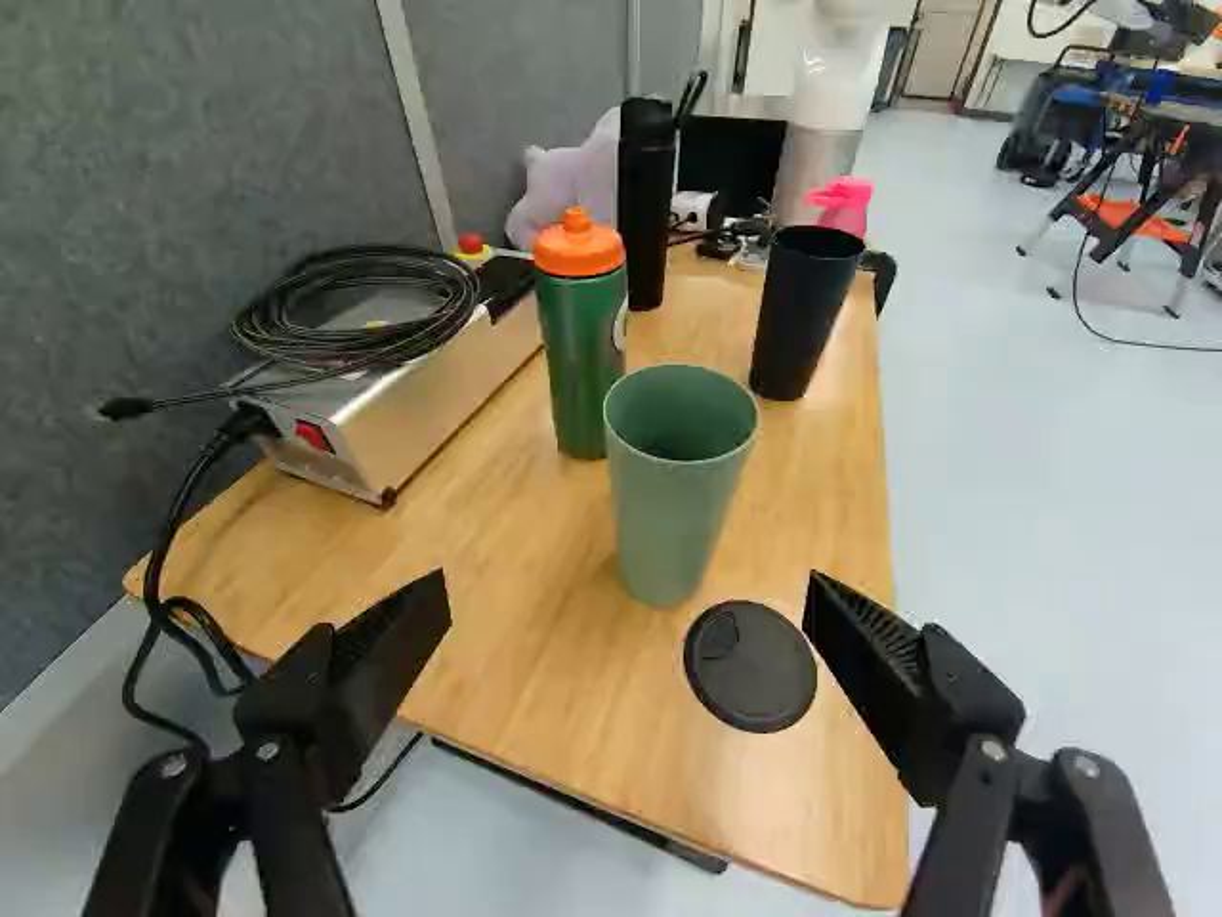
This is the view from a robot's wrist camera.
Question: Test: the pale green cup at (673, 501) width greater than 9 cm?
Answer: No.

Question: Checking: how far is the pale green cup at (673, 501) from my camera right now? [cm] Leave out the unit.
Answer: 24.8

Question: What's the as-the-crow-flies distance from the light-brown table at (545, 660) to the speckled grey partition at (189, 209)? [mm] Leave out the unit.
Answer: 473

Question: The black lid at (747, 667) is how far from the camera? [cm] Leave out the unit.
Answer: 31.7

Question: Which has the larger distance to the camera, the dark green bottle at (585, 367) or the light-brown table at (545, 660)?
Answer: dark green bottle

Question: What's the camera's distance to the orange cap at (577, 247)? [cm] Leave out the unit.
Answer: 32.2

